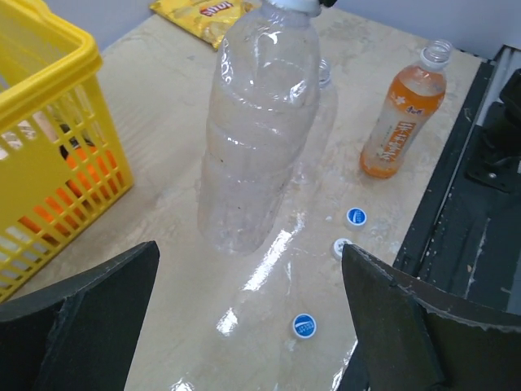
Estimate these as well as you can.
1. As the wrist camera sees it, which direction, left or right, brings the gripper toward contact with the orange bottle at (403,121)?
right
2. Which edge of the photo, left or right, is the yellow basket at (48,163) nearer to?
left
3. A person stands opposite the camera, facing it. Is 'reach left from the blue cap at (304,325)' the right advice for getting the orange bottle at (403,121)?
yes
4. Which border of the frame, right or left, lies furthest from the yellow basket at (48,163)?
right
